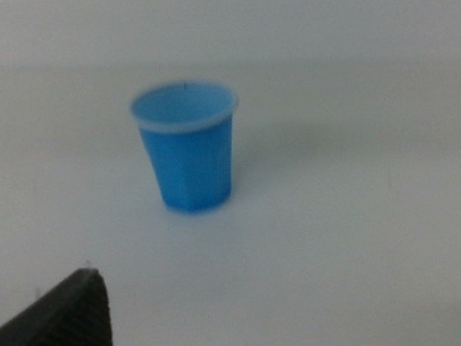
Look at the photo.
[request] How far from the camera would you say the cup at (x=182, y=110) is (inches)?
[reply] 16.6 in.
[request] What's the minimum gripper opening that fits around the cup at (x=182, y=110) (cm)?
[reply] 5.6 cm.
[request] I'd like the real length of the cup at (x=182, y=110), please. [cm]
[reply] 9.0 cm.
